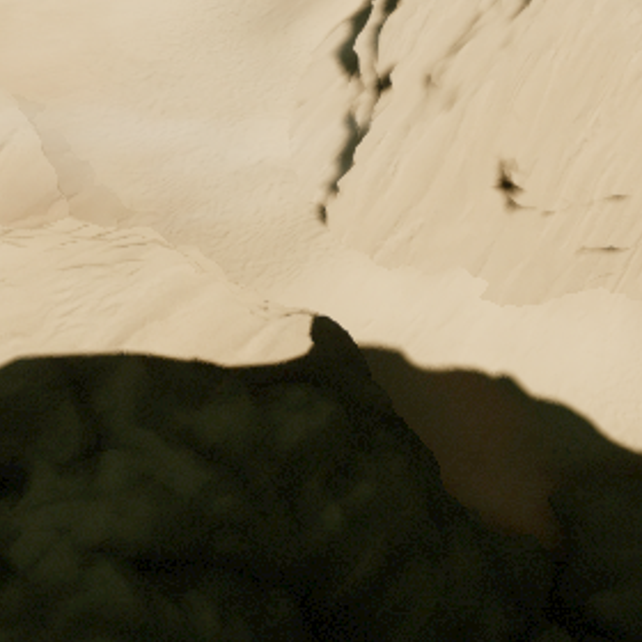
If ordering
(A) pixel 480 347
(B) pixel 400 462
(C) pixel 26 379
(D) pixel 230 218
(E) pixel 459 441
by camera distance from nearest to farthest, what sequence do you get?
1. (C) pixel 26 379
2. (B) pixel 400 462
3. (E) pixel 459 441
4. (A) pixel 480 347
5. (D) pixel 230 218

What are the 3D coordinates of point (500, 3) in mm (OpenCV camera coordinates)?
(7378, -12743, 28695)

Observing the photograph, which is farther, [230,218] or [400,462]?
[230,218]

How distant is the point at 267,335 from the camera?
17.0 metres

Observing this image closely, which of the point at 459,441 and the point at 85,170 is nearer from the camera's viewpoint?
the point at 459,441

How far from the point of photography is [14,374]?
14331mm

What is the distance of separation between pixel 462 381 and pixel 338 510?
14156 mm

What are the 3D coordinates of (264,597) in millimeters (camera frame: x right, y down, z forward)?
(-881, 4952, 13460)

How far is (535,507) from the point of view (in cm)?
2492

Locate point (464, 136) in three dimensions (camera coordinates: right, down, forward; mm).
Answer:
(5758, -7196, 28101)

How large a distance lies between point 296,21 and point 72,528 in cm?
3058

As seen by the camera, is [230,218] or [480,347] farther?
[230,218]

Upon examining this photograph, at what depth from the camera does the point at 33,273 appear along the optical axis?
53.1 ft

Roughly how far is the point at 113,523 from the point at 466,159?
20.5 metres

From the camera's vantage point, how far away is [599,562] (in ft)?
74.2

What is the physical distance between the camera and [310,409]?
1623cm

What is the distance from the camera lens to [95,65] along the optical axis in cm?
3587

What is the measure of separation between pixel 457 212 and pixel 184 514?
756 inches

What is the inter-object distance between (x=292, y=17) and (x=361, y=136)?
1024 cm

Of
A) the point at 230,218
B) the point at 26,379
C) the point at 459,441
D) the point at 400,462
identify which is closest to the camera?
the point at 26,379

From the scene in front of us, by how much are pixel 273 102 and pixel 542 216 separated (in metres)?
13.9

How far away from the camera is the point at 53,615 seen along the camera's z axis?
11918 millimetres

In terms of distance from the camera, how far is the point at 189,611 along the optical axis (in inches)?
481
